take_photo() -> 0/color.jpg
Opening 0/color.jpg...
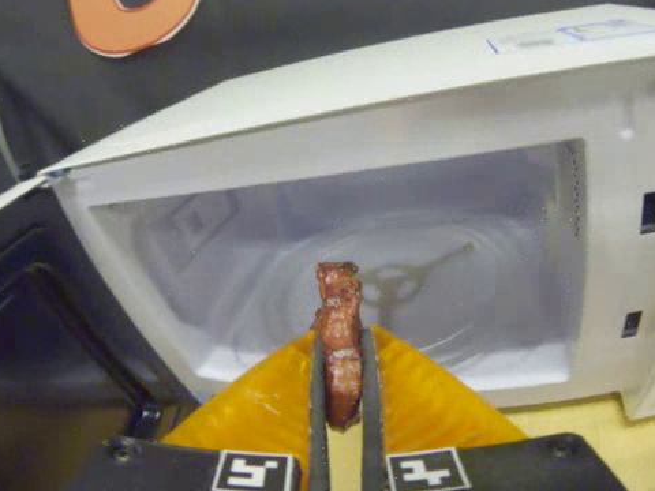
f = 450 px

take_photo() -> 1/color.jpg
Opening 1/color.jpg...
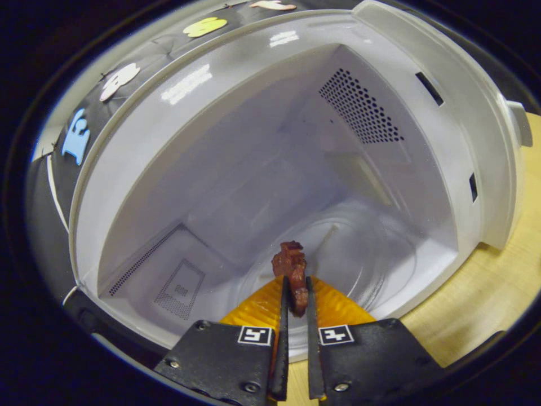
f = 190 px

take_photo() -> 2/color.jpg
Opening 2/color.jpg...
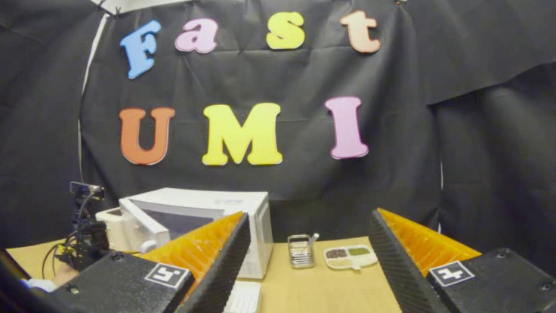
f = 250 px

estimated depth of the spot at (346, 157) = 39.9 in
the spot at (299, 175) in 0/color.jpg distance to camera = 7.2 in
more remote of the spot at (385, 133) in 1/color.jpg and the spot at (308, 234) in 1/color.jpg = the spot at (308, 234) in 1/color.jpg
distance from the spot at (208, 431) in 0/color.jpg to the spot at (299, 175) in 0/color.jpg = 4.9 in
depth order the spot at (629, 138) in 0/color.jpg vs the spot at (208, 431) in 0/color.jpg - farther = the spot at (629, 138) in 0/color.jpg
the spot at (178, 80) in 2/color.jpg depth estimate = 41.5 in
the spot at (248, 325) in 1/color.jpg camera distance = 2.9 in
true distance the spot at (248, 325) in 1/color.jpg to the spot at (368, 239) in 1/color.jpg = 7.1 in
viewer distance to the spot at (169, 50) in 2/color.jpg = 40.9 in
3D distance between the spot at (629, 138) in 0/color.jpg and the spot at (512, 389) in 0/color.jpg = 7.7 in
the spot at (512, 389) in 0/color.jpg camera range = 10.1 in
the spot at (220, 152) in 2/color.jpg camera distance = 41.9 in
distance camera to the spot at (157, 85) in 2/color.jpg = 40.7 in
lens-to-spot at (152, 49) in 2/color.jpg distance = 40.0 in
